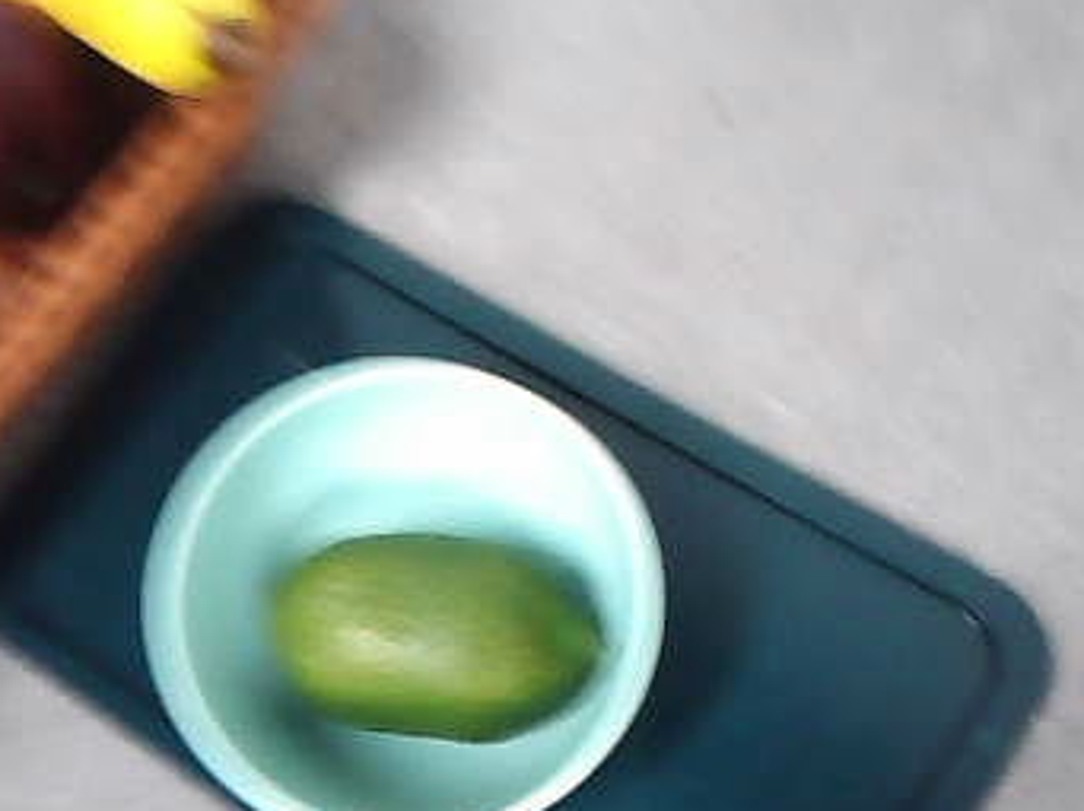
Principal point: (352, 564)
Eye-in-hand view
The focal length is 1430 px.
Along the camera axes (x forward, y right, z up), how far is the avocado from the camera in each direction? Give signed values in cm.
(34.1, 1.9, -1.7)
